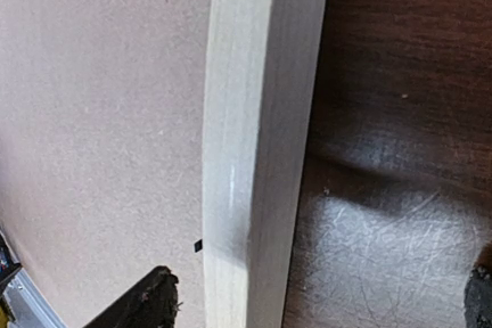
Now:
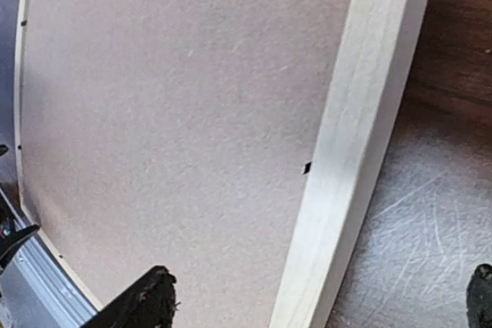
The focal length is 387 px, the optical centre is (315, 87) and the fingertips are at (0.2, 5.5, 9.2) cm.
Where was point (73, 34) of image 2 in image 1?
[7, 80]
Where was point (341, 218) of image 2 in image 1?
[242, 296]
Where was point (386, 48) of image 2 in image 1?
[251, 116]
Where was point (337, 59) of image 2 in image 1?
[204, 128]
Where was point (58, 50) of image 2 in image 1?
out of view
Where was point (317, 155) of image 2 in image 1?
[205, 233]
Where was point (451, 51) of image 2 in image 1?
[358, 98]
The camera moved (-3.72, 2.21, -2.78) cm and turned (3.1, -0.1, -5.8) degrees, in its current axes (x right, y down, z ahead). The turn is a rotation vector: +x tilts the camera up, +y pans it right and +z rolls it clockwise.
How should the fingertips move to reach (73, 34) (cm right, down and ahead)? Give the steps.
Same point in image 1: (7, 80)
Lens distortion: too large to triangulate
Depth ≈ 22.9 cm
Right of the camera ≈ -16.7 cm
Down from the camera ≈ -3.7 cm
Offset = (right, down, depth) − fingertips = (-16.7, -3.7, 22.9) − (0.2, 5.5, 9.2) = (-16.9, -9.2, 13.7) cm
If I closed now, would that point be between the fingertips? no
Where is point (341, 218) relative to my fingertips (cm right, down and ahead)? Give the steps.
Same point in image 1: (242, 296)
Lens distortion: too large to triangulate
Depth ≈ 12.8 cm
Right of the camera ≈ 0.9 cm
Down from the camera ≈ 4.5 cm
Offset = (right, down, depth) − fingertips = (0.9, 4.5, 12.8) − (0.2, 5.5, 9.2) = (0.7, -1.0, 3.6) cm
If I closed now, would that point be between the fingertips? no
